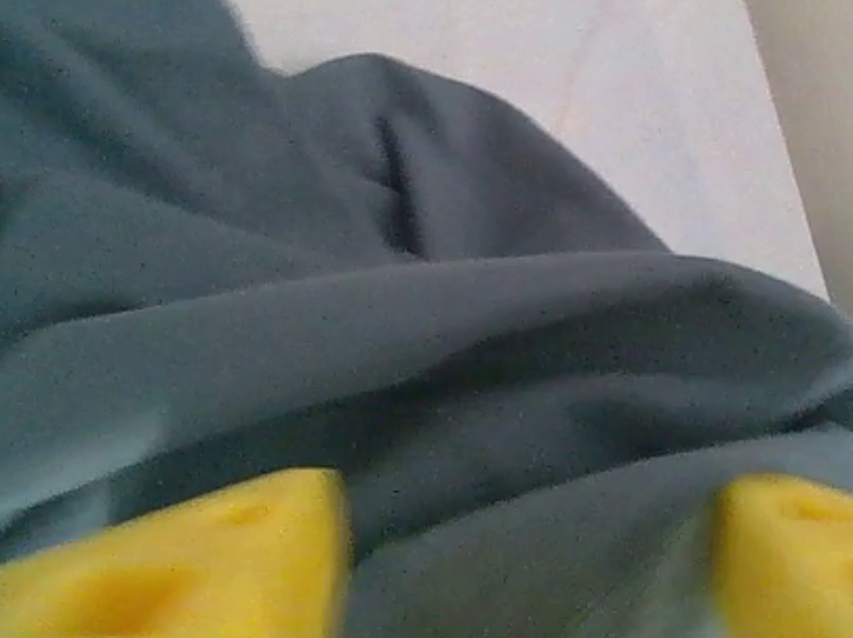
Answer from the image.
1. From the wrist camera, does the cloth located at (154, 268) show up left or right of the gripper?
left
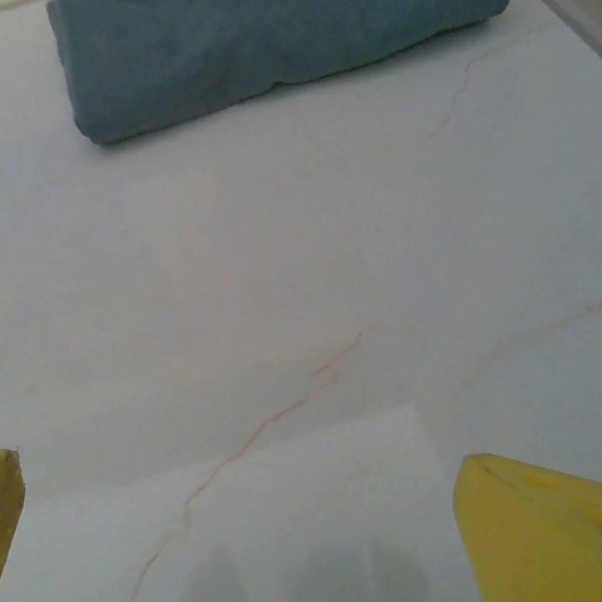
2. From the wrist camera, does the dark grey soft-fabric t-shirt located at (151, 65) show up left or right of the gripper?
left
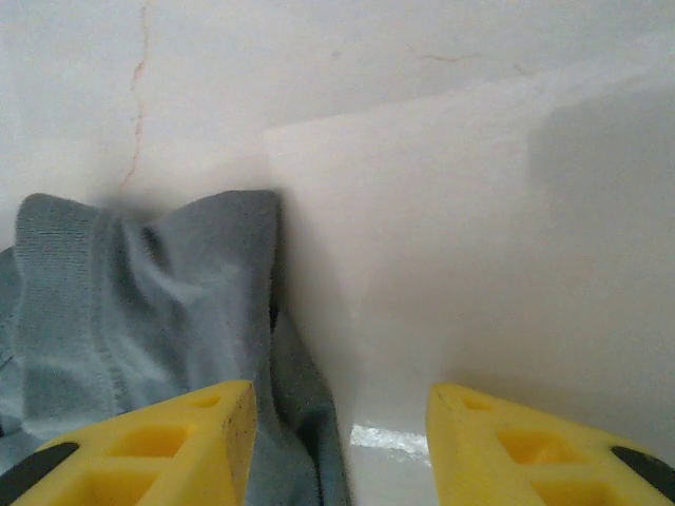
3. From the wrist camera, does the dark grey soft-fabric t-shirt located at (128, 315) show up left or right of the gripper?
left
